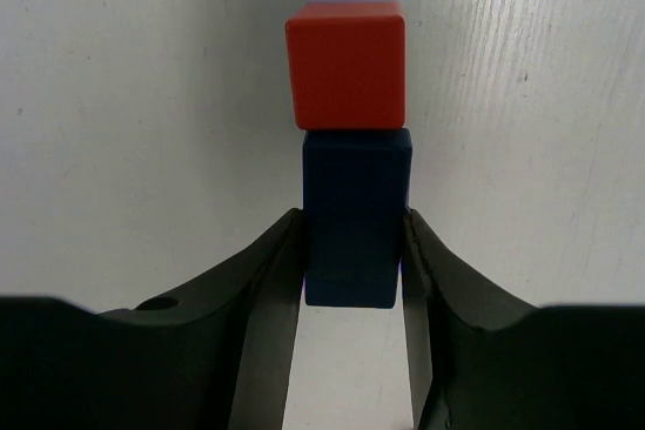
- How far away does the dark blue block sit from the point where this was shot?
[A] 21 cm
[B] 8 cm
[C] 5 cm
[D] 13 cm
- [D] 13 cm
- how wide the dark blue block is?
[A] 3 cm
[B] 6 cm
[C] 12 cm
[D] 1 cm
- [A] 3 cm
